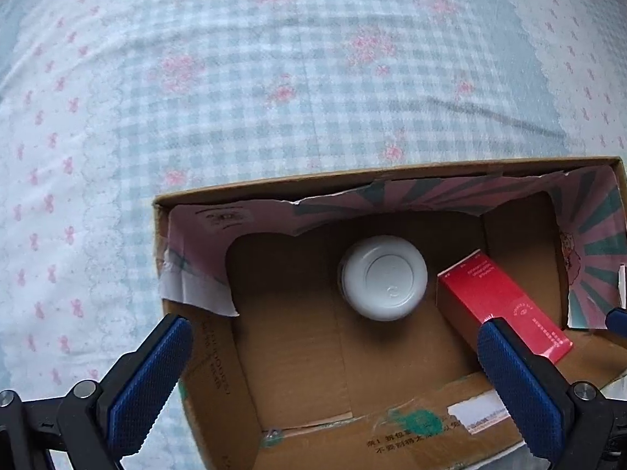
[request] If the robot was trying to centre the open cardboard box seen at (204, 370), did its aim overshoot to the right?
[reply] yes
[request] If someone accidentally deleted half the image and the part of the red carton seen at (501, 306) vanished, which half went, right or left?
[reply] right
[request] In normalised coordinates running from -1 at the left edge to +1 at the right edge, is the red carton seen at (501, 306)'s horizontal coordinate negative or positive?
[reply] positive
